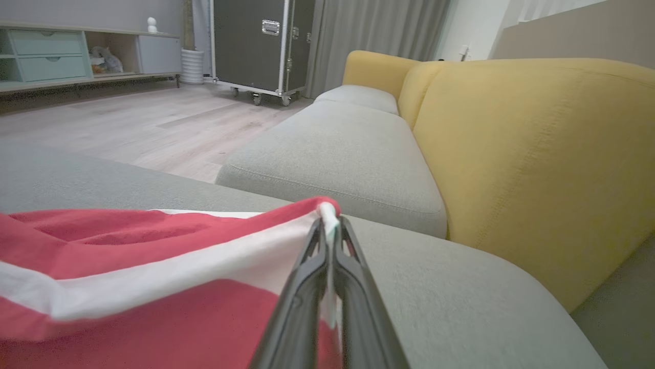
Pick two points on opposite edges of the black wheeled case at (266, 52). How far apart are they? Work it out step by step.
Physical size ≈ 106.1 cm
Edge pixels: (212, 52), (309, 52)
Size in the image = 309 − 212 = 97 px
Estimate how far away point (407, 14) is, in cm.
290.3
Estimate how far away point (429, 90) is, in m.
1.307
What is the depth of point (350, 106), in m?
1.289
